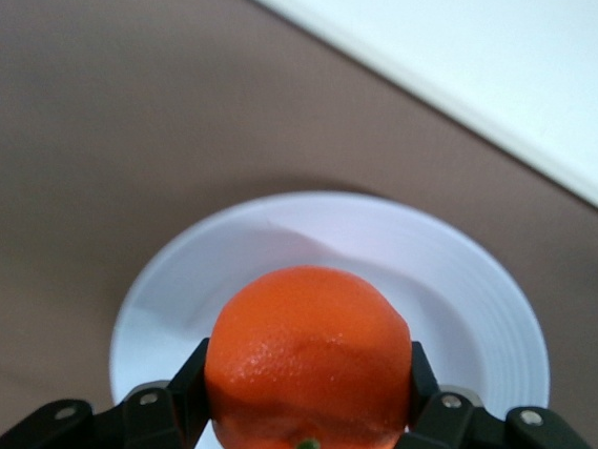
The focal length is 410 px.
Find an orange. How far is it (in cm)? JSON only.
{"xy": [307, 371], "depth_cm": 11.7}
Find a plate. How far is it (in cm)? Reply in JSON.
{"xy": [464, 307], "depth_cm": 20.0}
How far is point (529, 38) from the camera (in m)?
0.176
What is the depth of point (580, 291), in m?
0.211
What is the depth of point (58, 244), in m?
0.218
